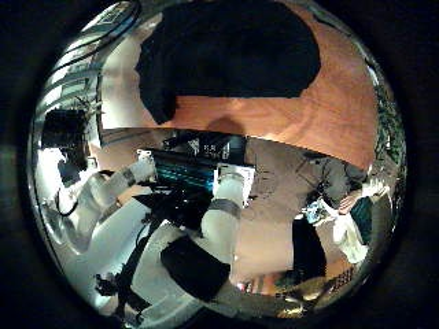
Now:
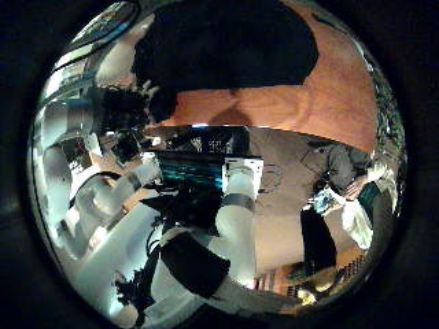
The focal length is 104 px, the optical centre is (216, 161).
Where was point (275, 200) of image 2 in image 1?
[267, 207]
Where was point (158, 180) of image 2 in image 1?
[153, 178]
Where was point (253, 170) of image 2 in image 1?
[244, 177]
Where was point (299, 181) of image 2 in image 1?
[293, 190]
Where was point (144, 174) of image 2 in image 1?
[139, 171]
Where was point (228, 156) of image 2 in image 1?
[221, 162]
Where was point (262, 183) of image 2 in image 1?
[256, 189]
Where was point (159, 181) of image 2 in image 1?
[154, 179]
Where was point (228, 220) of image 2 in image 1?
[213, 224]
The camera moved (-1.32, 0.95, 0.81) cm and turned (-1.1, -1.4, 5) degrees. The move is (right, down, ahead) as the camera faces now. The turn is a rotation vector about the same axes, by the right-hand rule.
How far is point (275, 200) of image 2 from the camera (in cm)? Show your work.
Match in image 1: (267, 207)
Lens distortion: too large to triangulate
Estimated depth ≈ 118.5 cm
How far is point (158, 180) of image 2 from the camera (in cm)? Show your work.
Match in image 1: (153, 178)
Lens distortion: too large to triangulate
Estimated depth ≈ 52.6 cm
